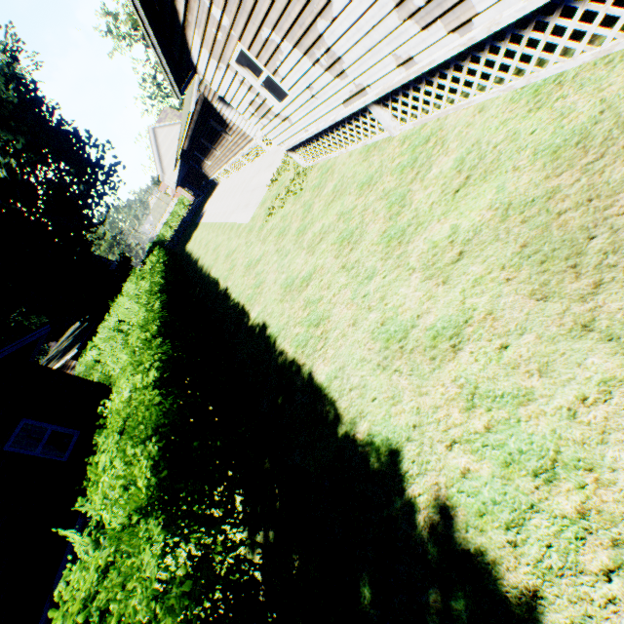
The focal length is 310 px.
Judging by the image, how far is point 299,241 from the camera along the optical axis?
8.52 m

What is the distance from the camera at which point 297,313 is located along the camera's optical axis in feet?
22.0

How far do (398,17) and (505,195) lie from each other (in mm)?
3141

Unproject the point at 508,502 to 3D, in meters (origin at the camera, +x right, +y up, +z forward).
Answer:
(1.57, -1.52, 2.49)

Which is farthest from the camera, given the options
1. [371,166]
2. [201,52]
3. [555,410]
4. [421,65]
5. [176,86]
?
[176,86]

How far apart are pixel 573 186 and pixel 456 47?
274 centimetres

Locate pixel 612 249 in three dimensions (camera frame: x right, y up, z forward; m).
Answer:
(2.64, 0.55, 2.74)

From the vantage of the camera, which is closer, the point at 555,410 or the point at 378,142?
the point at 555,410

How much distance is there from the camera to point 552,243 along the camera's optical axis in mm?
3176

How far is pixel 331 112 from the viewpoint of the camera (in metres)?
7.46

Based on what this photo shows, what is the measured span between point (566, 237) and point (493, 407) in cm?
183

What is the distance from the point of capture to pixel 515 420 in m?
2.71

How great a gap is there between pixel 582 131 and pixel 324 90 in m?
5.23

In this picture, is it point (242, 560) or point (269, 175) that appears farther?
point (269, 175)

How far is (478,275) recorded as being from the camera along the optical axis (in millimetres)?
3674

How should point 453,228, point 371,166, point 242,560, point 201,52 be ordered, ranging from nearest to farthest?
point 242,560, point 453,228, point 371,166, point 201,52

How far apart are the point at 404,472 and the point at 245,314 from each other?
6804 millimetres

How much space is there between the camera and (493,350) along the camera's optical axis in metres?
3.13

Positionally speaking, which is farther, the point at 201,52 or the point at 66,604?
the point at 201,52

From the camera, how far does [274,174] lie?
15008 millimetres

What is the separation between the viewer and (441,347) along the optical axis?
3.61 meters

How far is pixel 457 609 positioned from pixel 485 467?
1075mm

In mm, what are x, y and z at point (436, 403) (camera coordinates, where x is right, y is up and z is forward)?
(1334, -978, 3348)
